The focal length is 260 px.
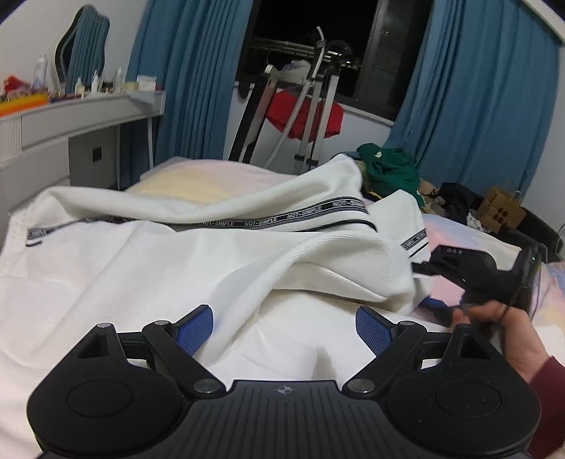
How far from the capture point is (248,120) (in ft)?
3.218

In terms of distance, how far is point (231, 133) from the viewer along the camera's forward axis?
6.019 ft

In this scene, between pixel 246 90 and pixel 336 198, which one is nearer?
pixel 336 198

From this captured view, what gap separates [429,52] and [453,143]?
69.0 cm

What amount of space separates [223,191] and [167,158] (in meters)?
1.752

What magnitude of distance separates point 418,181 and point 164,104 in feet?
6.002

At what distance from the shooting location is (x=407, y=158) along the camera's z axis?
1.492m

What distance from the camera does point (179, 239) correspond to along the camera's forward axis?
0.219m

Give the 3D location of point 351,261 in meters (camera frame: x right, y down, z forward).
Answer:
(0.062, 0.011, 0.232)

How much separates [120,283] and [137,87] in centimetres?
186.0

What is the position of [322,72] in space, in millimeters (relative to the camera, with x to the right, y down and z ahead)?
(199, -850, 1061)

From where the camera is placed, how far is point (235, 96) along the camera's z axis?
1.692 meters

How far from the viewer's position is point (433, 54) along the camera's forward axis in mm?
1209

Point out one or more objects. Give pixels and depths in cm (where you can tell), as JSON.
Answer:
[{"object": "garment", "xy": [198, 268], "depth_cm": 20.9}, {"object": "dark red sleeve", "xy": [551, 395]}]

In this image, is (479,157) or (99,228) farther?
(479,157)

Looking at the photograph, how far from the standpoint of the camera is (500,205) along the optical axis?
1.451 m

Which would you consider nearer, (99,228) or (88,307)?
(88,307)

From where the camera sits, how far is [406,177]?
135.7cm
